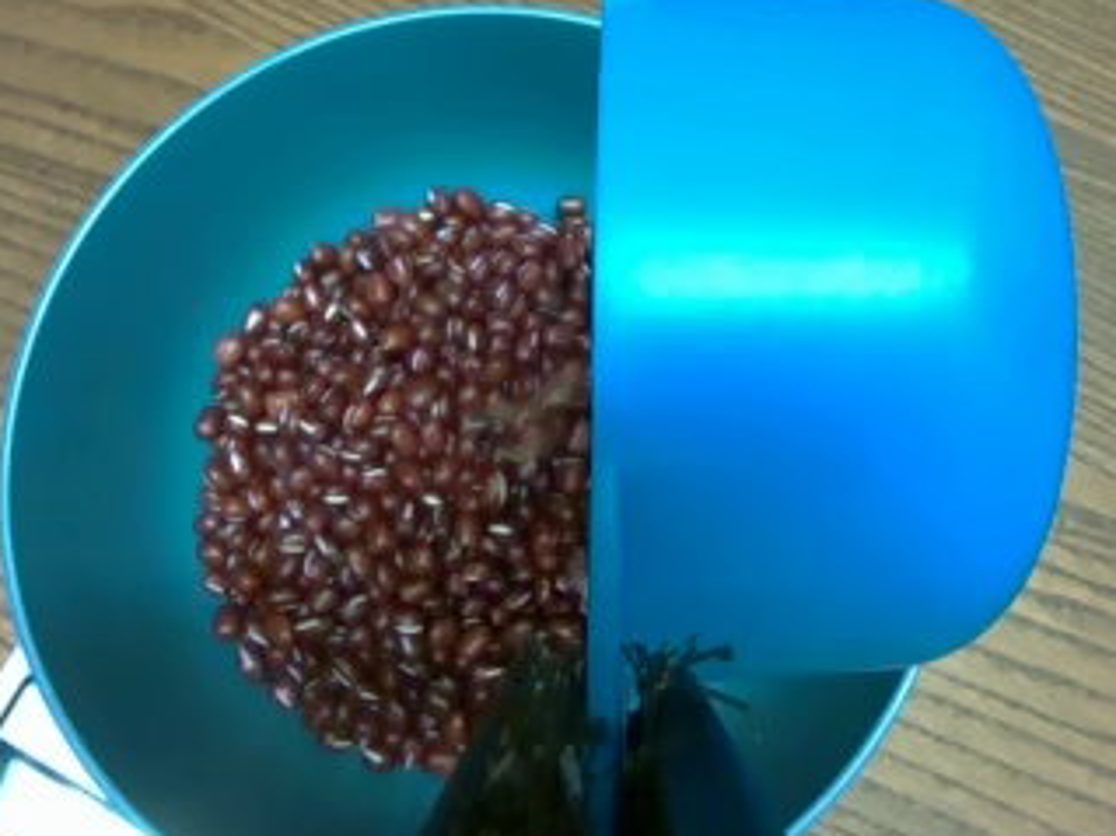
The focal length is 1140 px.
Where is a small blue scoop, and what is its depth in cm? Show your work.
Position in the image: (830, 204)
Endpoints: (597, 318), (1076, 326)
Size in pixels = sqrt((1076 - 597)^2 + (326 - 318)^2) = 479 px
Actual size: about 4.5 cm
Distance from the camera = focal length * actual size / size in pixels = 1140 * 4.5 / 479 = 10.7 cm
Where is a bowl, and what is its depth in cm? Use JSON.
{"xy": [425, 99], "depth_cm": 23.3}
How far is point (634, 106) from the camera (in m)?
0.104
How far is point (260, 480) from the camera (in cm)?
23.8
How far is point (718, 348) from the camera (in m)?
0.099
